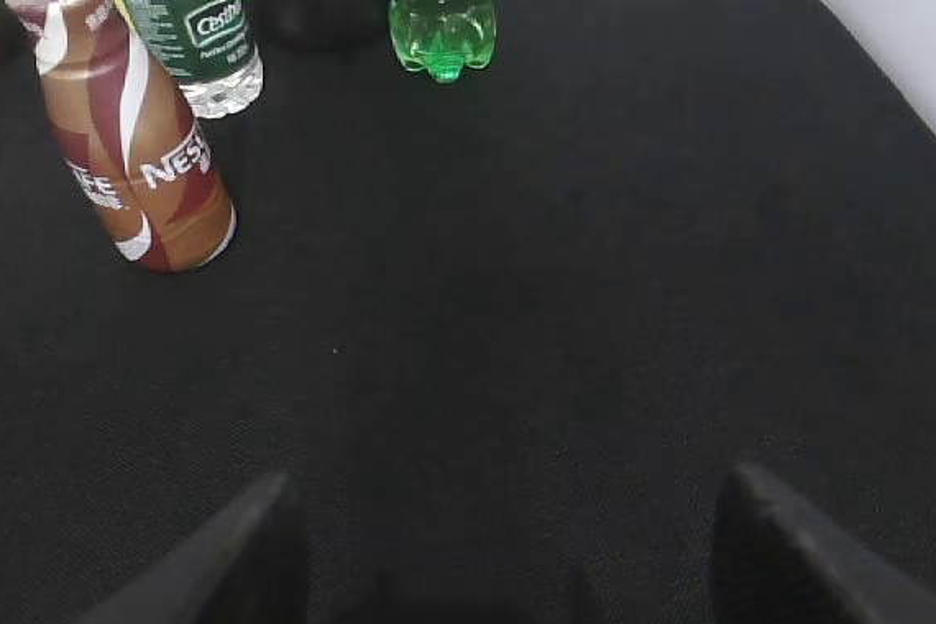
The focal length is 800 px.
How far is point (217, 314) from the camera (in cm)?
35.1
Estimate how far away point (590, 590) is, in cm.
28.0
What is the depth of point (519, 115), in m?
0.43
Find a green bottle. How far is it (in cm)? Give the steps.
Pixel: (442, 36)
Edge pixels: (394, 41), (495, 41)
Apparent span = 495 - 394 = 101 px
Actual span ≈ 5.7 cm
Depth = focal length · actual span / apparent span = 800 · 5.7 / 101 = 45.1 cm
